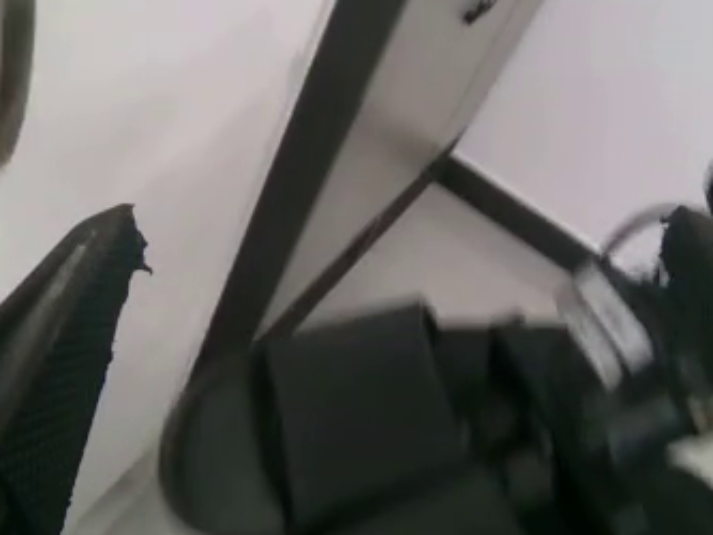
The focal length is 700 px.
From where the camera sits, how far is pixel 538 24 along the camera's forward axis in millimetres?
973

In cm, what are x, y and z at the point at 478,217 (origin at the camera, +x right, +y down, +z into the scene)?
(20.2, -8.4, 117.5)

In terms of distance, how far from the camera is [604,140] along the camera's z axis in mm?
1023

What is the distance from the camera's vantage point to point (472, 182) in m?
1.141

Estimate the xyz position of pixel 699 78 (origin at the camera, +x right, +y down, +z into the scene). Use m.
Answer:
(0.455, -0.252, 0.923)

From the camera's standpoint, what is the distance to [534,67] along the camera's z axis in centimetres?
100.7

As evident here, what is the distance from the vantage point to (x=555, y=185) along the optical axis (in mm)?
1093

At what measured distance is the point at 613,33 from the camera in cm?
93.7

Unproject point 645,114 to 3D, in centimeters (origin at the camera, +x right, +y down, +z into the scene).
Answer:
(40.5, -21.6, 97.9)

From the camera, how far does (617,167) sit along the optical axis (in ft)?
3.396

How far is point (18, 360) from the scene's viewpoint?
87mm

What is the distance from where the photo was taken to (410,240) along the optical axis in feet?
3.574
